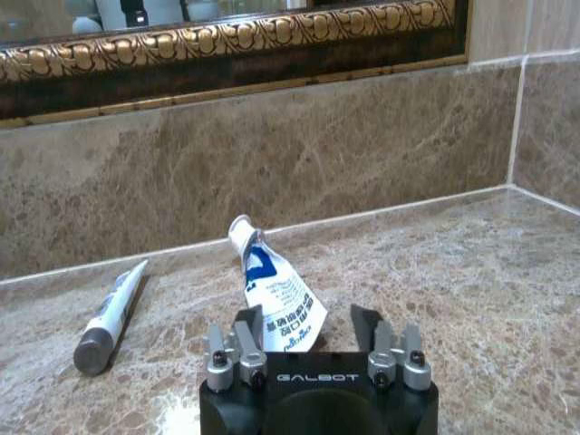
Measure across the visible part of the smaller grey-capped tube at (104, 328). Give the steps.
Physical size ≈ 9.5 cm
Opposite edges: (84, 373), (135, 265)
Size in the image = sqrt((135 - 84)^2 + (373 - 265)^2) = 119 px
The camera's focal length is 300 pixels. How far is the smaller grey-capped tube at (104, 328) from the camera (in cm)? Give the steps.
Depth = focal length * physical size / size in the image = 300 * 9.5 / 119 = 23.9 cm
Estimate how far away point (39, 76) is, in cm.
28.5
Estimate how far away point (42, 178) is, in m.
0.315
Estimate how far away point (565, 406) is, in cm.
15.7
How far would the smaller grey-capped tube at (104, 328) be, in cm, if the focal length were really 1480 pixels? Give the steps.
Depth = focal length * physical size / size in the image = 1480 * 9.5 / 119 = 118.2 cm
